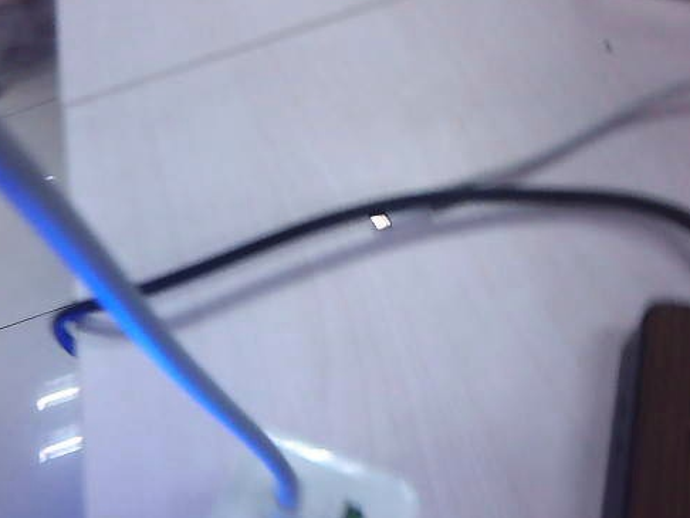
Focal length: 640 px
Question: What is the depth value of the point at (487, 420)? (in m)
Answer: Approximately 0.233 m.

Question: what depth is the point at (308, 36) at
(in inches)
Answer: Approximately 14.5 in.

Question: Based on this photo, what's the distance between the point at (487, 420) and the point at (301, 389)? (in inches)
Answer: Approximately 2.8 in.

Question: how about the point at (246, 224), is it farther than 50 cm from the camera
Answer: Nope.

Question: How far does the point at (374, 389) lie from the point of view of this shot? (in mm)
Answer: Approximately 247 mm.

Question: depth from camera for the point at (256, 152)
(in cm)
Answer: Approximately 32.6 cm.

